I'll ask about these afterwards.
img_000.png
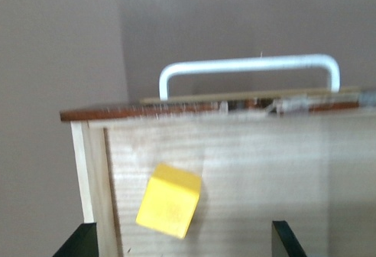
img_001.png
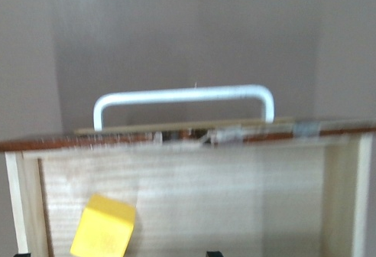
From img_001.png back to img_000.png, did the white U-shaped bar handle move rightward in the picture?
yes
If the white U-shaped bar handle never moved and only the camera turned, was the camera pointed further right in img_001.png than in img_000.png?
yes
